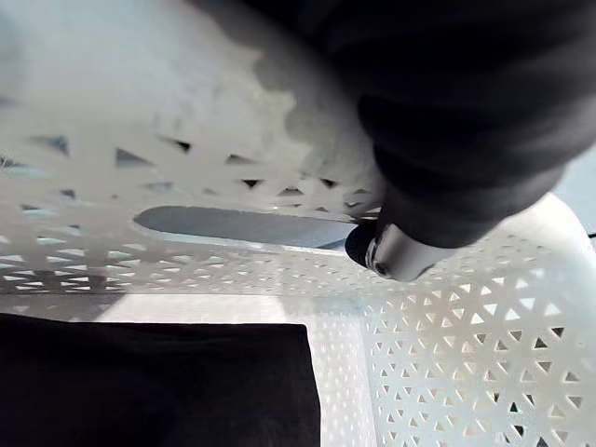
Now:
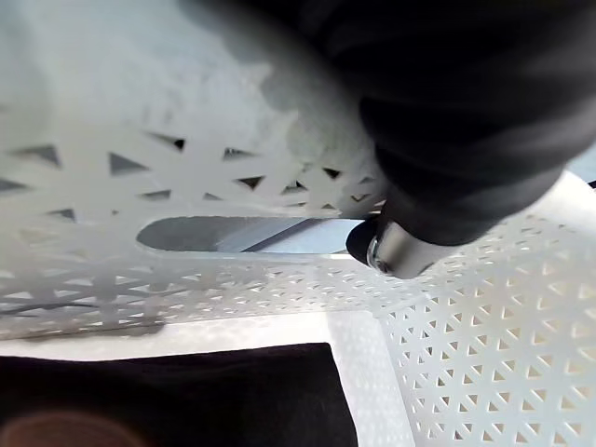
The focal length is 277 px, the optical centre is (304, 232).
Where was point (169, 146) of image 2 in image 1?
on the gripper
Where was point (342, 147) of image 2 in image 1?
moved
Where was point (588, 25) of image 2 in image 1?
on the gripper
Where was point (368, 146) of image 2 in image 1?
on the gripper
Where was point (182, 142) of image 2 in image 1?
on the gripper
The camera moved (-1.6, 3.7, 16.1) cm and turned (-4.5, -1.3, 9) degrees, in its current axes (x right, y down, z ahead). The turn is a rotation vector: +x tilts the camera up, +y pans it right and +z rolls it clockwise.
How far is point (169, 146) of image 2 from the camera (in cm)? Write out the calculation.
In image 1: it moves with the camera, so can't triangulate
Depth: about 5.3 cm
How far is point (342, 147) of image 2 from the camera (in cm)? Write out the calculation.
In image 1: it moved, so can't triangulate
Depth: about 6.2 cm
